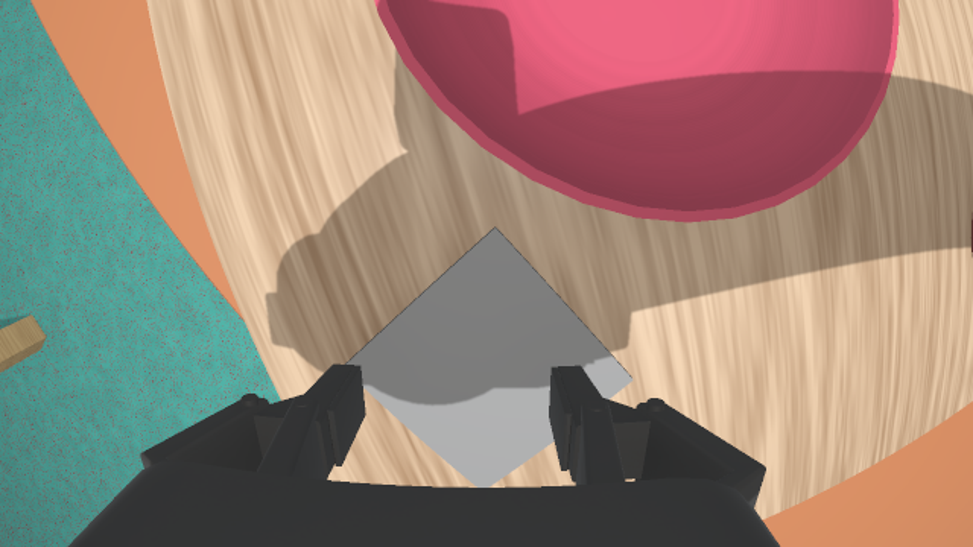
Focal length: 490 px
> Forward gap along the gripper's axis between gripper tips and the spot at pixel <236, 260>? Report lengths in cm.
3.9 centimetres.
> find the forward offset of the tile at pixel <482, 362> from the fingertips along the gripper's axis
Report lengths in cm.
3.6 centimetres.
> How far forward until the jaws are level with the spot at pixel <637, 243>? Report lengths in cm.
3.7 centimetres.
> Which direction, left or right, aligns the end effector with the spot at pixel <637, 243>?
Right.
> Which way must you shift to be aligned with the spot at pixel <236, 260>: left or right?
Left.
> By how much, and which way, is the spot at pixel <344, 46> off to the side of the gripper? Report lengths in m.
Left: 0.041 metres.
